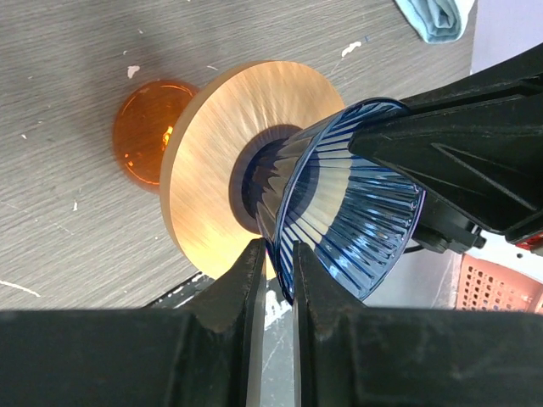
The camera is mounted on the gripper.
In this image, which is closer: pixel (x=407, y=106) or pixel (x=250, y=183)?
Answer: pixel (x=407, y=106)
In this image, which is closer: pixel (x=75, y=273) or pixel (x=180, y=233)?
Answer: pixel (x=180, y=233)
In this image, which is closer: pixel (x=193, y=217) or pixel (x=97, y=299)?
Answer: pixel (x=193, y=217)
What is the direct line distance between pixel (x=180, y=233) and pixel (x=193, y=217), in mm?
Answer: approx. 9 mm
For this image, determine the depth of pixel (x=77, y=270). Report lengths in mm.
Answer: approx. 286 mm
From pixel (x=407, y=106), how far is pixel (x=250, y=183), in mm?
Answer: approx. 77 mm
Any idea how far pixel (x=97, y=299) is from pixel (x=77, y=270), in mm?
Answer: approx. 33 mm
